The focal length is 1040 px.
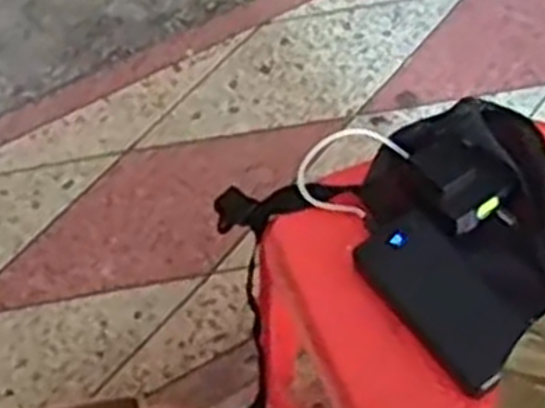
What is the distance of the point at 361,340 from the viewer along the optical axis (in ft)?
2.74

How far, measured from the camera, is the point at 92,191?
155.4 cm

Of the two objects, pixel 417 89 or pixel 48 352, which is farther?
pixel 417 89

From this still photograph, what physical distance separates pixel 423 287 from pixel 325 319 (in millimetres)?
85

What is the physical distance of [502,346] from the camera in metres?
0.80

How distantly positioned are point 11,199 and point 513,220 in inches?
36.37

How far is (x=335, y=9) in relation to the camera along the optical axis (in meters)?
1.74

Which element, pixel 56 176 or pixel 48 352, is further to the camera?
pixel 56 176

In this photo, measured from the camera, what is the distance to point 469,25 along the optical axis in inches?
65.89

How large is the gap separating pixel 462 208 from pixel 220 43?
926mm

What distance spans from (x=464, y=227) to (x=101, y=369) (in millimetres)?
693

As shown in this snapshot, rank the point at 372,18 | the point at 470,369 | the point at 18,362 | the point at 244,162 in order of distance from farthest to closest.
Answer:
the point at 372,18, the point at 244,162, the point at 18,362, the point at 470,369

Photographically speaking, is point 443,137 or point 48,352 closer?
point 443,137

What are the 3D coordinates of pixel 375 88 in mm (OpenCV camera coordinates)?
(162, -181, 1621)

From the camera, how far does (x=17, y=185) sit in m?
1.58

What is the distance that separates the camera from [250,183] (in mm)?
1552

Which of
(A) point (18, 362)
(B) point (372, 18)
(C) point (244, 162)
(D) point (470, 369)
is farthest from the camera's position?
(B) point (372, 18)

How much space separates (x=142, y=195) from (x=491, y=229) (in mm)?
782

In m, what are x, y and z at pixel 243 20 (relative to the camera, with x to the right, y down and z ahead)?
(-0.048, -0.305, 1.733)

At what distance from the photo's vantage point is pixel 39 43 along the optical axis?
176.3cm

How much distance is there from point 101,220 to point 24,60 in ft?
1.23

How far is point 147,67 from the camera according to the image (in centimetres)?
170.8

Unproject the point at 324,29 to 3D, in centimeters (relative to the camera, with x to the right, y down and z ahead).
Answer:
(8.6, -28.8, 171.8)
